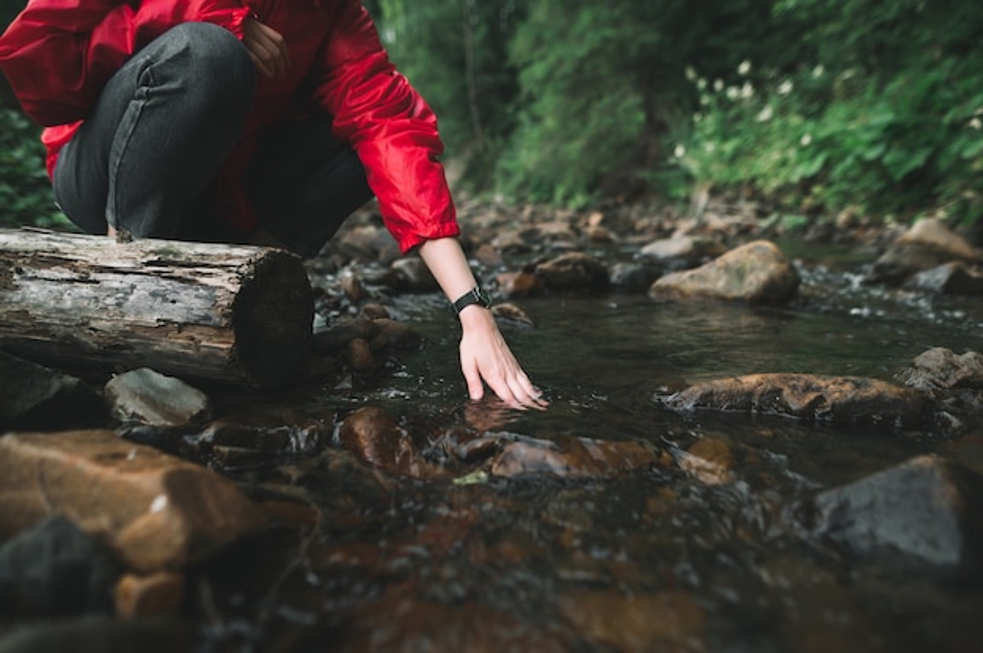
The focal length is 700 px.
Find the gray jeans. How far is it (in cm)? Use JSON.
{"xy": [192, 143], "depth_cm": 113.1}
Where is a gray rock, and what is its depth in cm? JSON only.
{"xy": [735, 278], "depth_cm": 197.4}
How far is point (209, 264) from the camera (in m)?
0.98
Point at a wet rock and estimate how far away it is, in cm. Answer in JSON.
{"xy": [809, 399], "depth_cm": 104.1}
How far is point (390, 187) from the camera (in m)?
1.17
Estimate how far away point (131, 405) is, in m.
0.97
